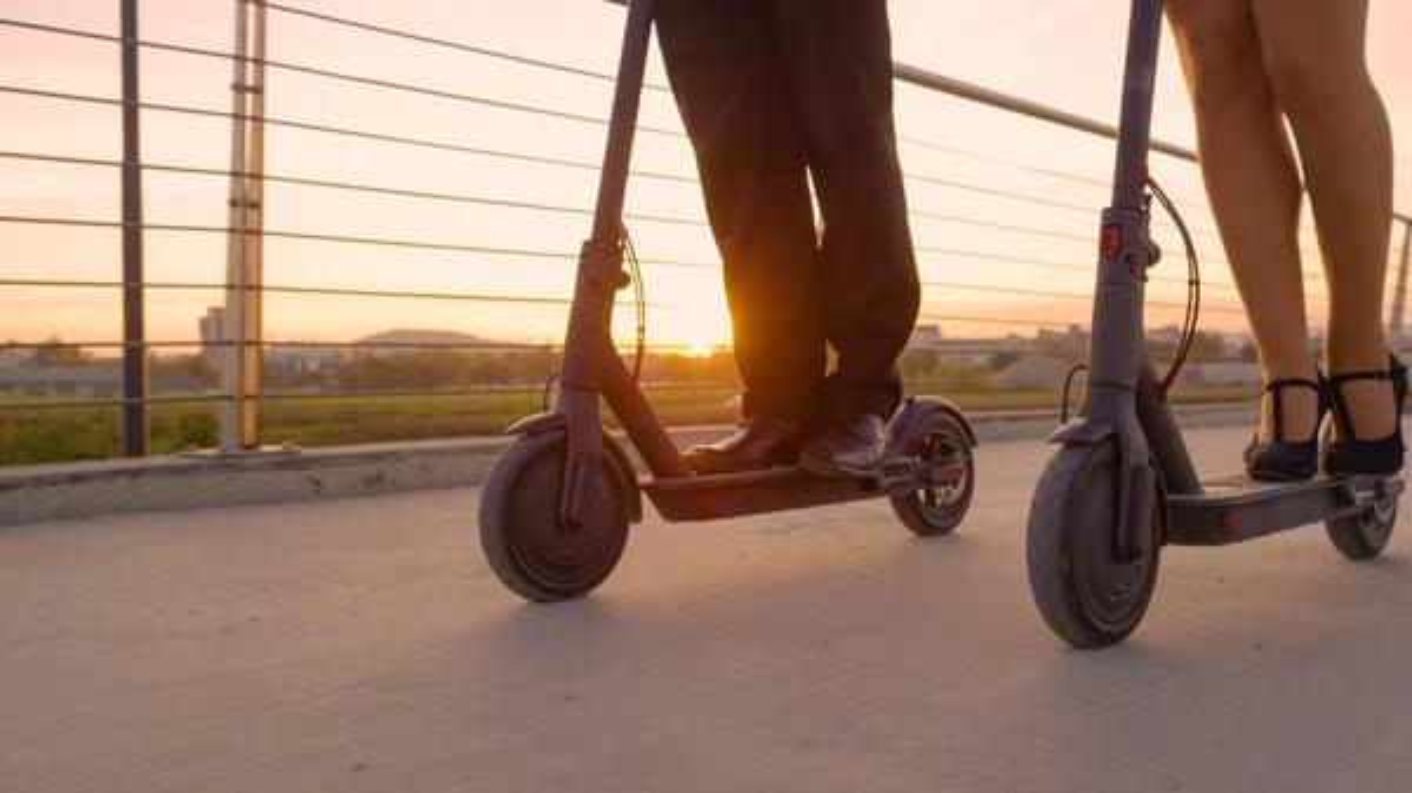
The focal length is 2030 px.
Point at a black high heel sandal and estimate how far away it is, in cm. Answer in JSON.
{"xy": [1361, 448], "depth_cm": 260.3}
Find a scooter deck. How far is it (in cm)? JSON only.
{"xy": [782, 490], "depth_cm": 263.8}
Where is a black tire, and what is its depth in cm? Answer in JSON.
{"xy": [1086, 551], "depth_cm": 218.0}
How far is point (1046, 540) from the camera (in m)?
2.160
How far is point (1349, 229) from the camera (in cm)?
258.8
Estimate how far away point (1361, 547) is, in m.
2.738
